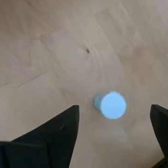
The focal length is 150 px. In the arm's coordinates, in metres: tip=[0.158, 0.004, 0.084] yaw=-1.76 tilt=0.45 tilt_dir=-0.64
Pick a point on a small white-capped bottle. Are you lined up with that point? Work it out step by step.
Small white-capped bottle: pixel (110, 105)
Spot straight below the gripper: (103, 105)
Error right in the picture ≈ 0.007 m
Error up in the picture ≈ 0.000 m
Picture right, in the arm's axes = (cos(yaw), sin(yaw)) = (cos(-1.76), sin(-1.76)) = (-0.188, -0.982)
Picture up, in the arm's axes = (-sin(yaw), cos(yaw)) = (0.982, -0.188)
Move = error right * picture right + error up * picture up = 0.007 * (-0.188, -0.982) + 0.000 * (0.982, -0.188) = (-0.001, -0.007) m
Target = tip + move = (0.158, 0.004) + (-0.001, -0.007) = (0.157, -0.003) m
Distance to move = sqrt((-0.001)^2 + (-0.007)^2) = 0.007 m
Lined up (within 0.02 m)? 0.007 < 0.02, so yes
